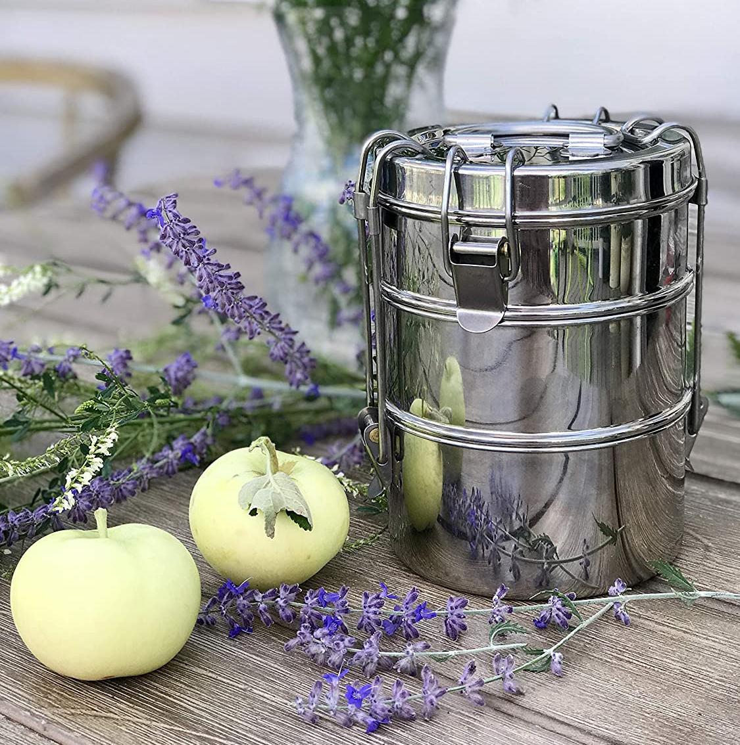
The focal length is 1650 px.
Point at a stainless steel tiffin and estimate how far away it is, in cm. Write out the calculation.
Pixel: (533, 345)
Edges: (529, 594), (533, 121)
Apparent size = √((533 − 529)² + (594 − 121)²) = 473 px
Actual size ≈ 19.1 cm
Distance = focal length × actual size ÷ apparent size = 1650 × 19.1 ÷ 473 = 66.6 cm
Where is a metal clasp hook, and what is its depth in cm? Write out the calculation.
Pixel: (480, 255)
Edges: (461, 146), (482, 332)
Apparent size = √((482 − 461)² + (332 − 146)²) = 187 px
Actual size ≈ 7.2 cm
Distance = focal length × actual size ÷ apparent size = 1650 × 7.2 ÷ 187 = 63.5 cm
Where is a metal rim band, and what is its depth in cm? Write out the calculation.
Pixel: (543, 216)
Edges: (384, 207), (689, 200)
Apparent size = √((689 − 384)² + (207 − 200)²) = 305 px
Actual size ≈ 11.7 cm
Distance = focal length × actual size ÷ apparent size = 1650 × 11.7 ÷ 305 = 63.3 cm
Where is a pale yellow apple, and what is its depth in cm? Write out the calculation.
Pixel: (106, 599)
Edges: (12, 609), (200, 590)
Apparent size = √((200 − 12)² + (609 − 590)²) = 189 px
Actual size ≈ 6.9 cm
Distance = focal length × actual size ÷ apparent size = 1650 × 6.9 ÷ 189 = 60.2 cm
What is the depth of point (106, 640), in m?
0.603
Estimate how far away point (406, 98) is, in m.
0.923
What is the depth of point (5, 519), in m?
0.708
